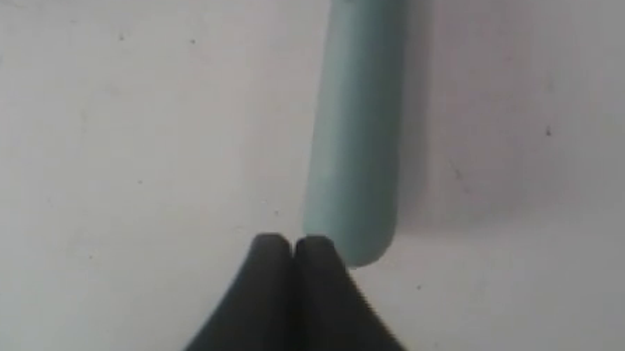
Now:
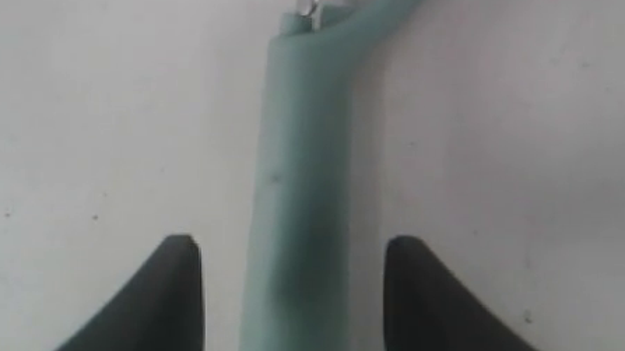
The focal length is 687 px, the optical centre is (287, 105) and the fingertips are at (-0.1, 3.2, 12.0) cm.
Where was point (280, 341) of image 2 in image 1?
[353, 118]
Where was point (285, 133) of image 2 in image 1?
out of view
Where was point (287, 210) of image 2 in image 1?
[358, 24]
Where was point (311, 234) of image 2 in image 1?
[379, 40]
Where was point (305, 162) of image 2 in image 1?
out of view
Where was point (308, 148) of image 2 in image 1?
out of view
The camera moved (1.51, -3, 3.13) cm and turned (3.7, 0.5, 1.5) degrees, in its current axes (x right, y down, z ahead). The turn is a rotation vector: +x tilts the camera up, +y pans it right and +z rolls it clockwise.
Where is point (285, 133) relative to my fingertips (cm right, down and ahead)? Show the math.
Same point in image 1: out of view, so can't triangulate
Depth by eye ≈ 13.6 cm
Right of the camera = (x - centre x) · depth / focal length = (285 - 287) · 13.6 / 687 = 0.0 cm
Down from the camera = (y - centre y) · depth / focal length = (133 - 105) · 13.6 / 687 = 0.6 cm
From the fingertips = (right, down, depth) - fingertips = (0.0, 0.6, 13.6) - (-0.1, 3.2, 12.0) = (0.1, -2.6, 1.6) cm
Between the fingers? no
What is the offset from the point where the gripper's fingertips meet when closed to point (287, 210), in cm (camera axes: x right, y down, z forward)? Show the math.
Same point in image 1: (358, 24)
Lens distortion: small
Corrected for the turn = (358, 24) rotated by (-3.7, -0.5, -1.5) degrees = (350, 67)
Parallax in y = 67 - 210 = -143 px
Pixels from centre = 67 - 105 = -38 px
Depth = (focal length · move down - pixels from centre · move ahead) / parallax = (687 · (-3) - (-38) · 3.13) / (-143) = (-2061 - (-118.94)) / (-143) = -1942.06 / (-143) = 13.6 cm
Right of the camera = (x - centre x) · depth / focal length = (287 - 287) · 13.6 / 687 = 0.0 cm
Down from the camera = (y - centre y) · depth / focal length = (210 - 105) · 13.6 / 687 = 2.1 cm
From the fingertips = (right, down, depth) - fingertips = (0.0, 2.1, 13.6) - (-0.1, 3.2, 12.0) = (0.1, -1.1, 1.6) cm
Between the fingers? no
